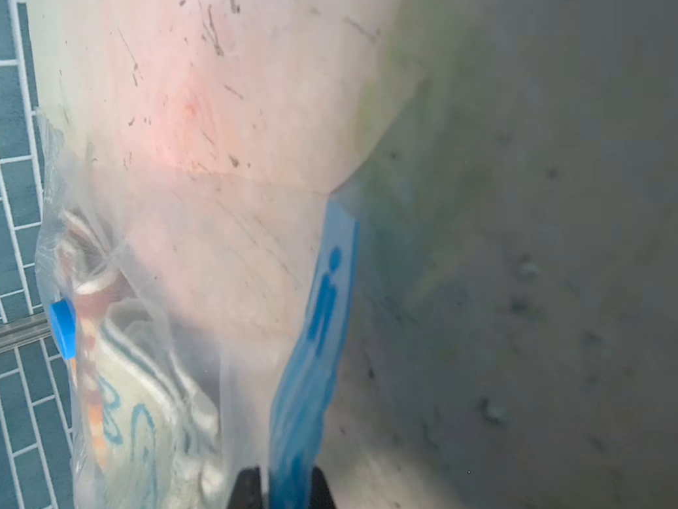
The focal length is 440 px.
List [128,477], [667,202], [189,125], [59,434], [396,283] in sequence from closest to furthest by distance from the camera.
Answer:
[667,202], [396,283], [189,125], [128,477], [59,434]

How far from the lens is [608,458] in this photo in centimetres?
6.4

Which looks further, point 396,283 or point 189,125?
point 189,125

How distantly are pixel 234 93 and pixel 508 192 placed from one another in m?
0.074

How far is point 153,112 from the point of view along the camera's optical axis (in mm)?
154

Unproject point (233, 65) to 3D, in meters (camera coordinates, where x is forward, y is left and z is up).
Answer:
(0.107, 0.027, 0.045)

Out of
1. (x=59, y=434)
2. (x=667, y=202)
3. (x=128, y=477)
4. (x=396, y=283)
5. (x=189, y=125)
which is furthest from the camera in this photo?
(x=59, y=434)

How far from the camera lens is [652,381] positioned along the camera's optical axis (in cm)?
5.8

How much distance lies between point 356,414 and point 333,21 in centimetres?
7.8

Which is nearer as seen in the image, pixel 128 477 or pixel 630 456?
pixel 630 456

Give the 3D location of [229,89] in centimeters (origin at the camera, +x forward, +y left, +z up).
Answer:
(11.0, 2.9, 4.0)

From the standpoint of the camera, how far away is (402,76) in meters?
0.072

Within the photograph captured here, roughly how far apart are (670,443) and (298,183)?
7.0 cm

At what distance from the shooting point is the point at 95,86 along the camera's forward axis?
21.3 cm

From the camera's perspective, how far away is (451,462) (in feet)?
0.281

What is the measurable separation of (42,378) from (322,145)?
2.688 ft

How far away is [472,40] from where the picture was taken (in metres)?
0.063

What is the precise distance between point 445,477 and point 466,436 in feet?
0.040

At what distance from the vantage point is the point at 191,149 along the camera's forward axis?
0.137 metres

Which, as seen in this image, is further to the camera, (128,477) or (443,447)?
(128,477)

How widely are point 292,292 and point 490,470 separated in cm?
5.3

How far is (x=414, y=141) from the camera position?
0.242 ft

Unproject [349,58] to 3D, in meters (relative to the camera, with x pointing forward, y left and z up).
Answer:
(0.078, -0.001, 0.033)
